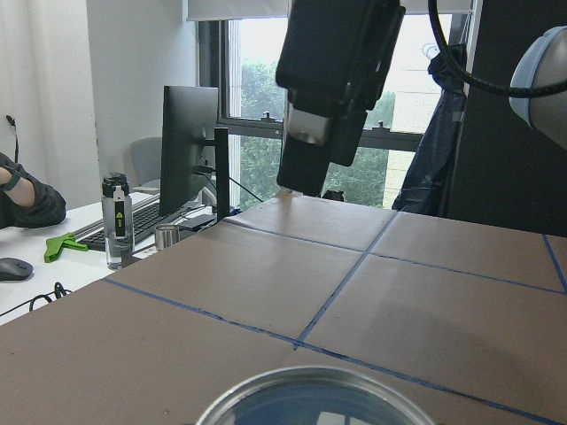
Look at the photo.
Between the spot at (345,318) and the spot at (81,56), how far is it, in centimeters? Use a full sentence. The actual distance between the spot at (81,56) and the spot at (345,318) is close to 209.9 cm.
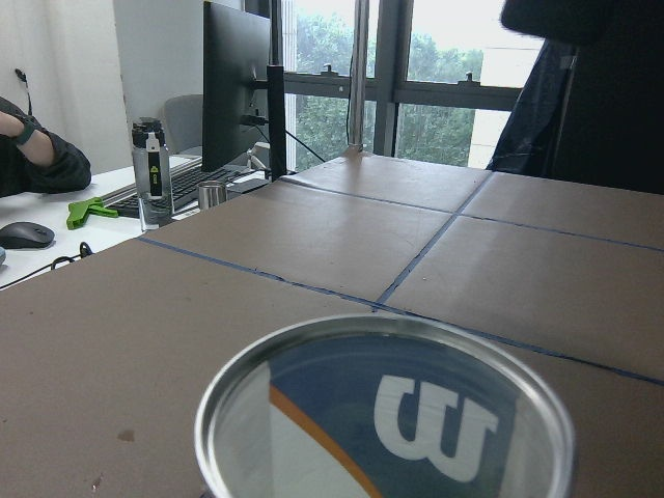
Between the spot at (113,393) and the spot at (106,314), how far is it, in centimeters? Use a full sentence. The actual distance between the spot at (106,314) and the spot at (113,393) is close to 14.1 cm.
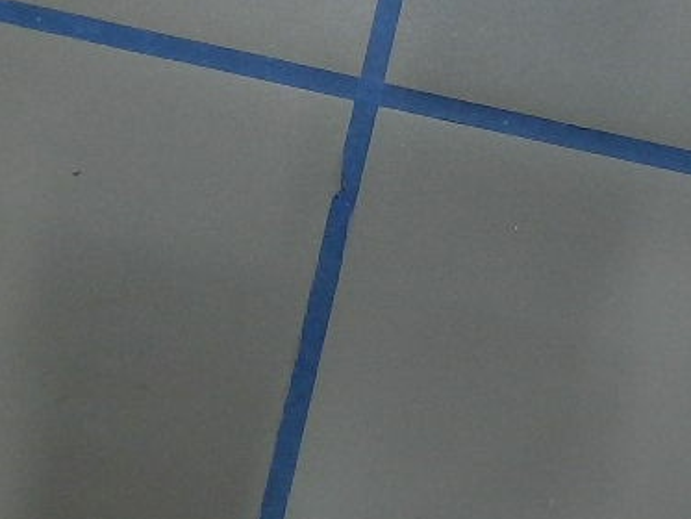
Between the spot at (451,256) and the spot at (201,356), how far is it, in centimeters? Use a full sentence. The actual distance between the spot at (201,356) and the spot at (451,256) is close to 11.0 cm.
